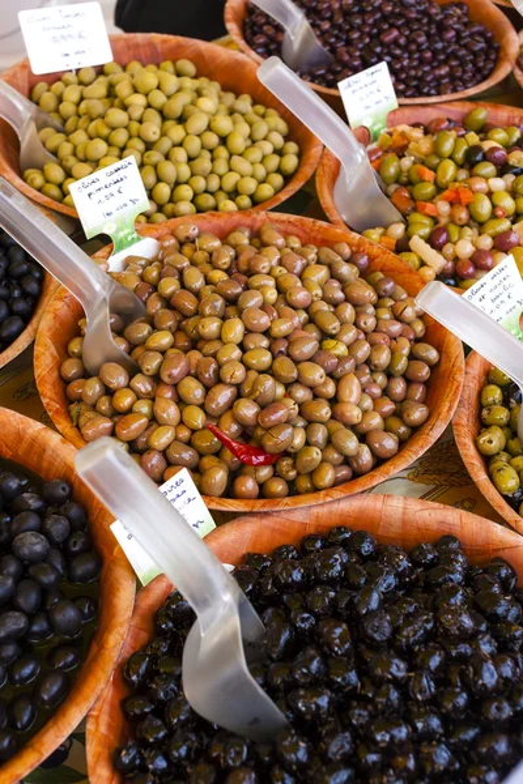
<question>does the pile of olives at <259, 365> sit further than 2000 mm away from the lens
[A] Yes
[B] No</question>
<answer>[B]</answer>
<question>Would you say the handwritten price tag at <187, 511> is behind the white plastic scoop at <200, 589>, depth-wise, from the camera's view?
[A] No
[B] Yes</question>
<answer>[B]</answer>
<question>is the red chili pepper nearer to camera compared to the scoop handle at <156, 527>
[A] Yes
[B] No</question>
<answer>[B]</answer>
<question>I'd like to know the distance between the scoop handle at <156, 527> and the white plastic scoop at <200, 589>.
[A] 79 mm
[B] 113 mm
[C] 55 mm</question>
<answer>[C]</answer>
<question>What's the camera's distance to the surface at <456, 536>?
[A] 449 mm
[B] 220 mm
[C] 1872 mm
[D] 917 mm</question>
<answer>[D]</answer>
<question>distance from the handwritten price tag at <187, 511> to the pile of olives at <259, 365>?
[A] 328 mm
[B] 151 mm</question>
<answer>[B]</answer>
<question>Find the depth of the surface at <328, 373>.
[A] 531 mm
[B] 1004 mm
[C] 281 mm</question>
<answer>[B]</answer>
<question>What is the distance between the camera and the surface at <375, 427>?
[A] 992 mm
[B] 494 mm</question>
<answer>[A]</answer>
